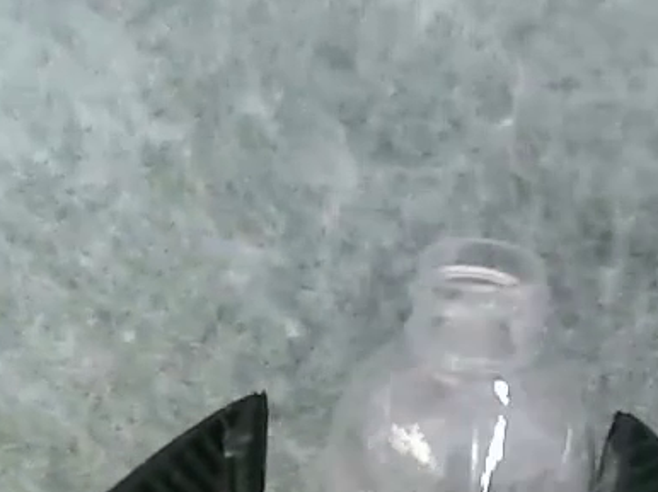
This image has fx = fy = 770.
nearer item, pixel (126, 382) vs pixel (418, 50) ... Pixel (418, 50)
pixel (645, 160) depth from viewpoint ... 12 centimetres
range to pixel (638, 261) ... 13 centimetres
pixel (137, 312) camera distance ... 14 centimetres
